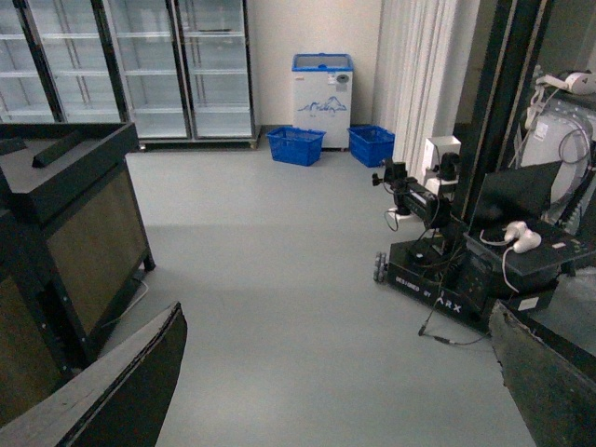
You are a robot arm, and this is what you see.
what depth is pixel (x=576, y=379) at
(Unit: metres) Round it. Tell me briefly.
Pixel (x=576, y=379) lies at roughly 0.07 metres from the camera.

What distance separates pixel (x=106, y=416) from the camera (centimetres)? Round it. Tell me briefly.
Relative to the camera, pixel (x=106, y=416) sits at a depth of 7 centimetres.

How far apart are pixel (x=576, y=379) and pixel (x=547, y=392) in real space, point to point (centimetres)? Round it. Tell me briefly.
The straight-line distance between pixel (x=576, y=379) and pixel (x=547, y=392) is 1 centimetre.

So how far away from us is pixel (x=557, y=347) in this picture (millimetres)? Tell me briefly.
Relative to the camera, pixel (x=557, y=347) sits at a depth of 78 millimetres.

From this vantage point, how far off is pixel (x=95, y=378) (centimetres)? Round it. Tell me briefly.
The distance between the lens and pixel (x=95, y=378) is 7 centimetres.

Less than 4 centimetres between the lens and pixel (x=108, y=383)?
no

